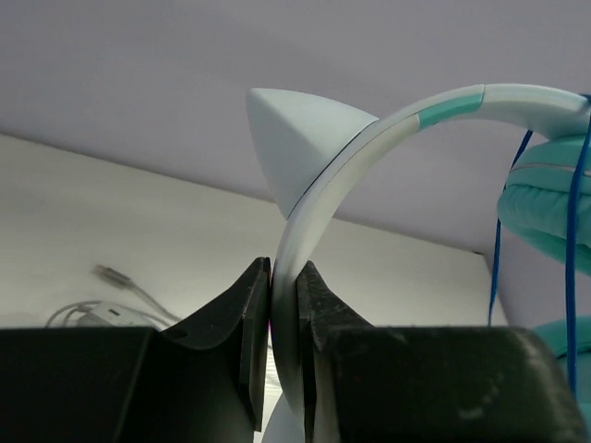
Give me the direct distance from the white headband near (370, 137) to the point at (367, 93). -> It's about 40.6 centimetres.
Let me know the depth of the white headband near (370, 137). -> Roughly 11.9 centimetres.
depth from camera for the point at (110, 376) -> Roughly 3.2 centimetres.
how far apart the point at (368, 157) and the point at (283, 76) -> That's roughly 38.3 centimetres.
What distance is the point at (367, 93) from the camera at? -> About 48.9 centimetres from the camera.
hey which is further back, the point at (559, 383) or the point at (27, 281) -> The point at (27, 281) is deeper.
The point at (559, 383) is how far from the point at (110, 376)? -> Roughly 3.9 centimetres.
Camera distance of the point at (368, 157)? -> Somewhere near 12.0 centimetres.
